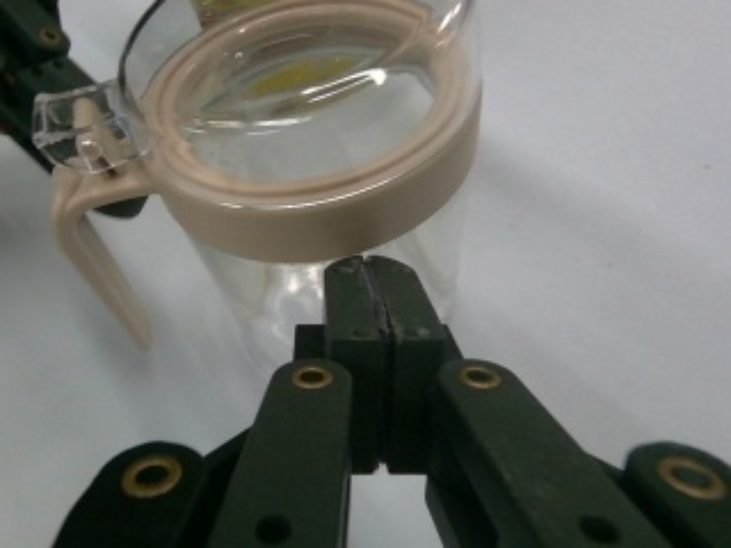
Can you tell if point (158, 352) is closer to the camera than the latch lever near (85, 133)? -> no
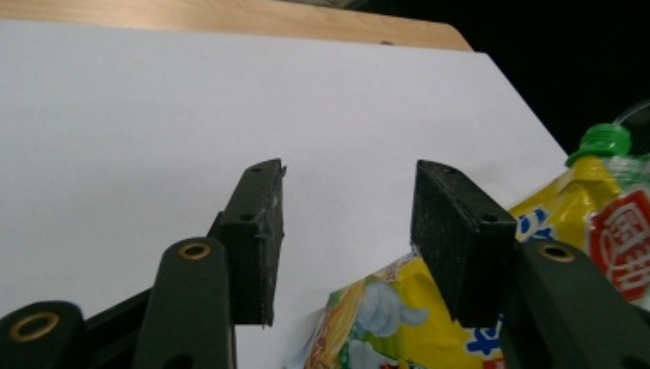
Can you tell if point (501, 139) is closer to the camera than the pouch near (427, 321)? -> no
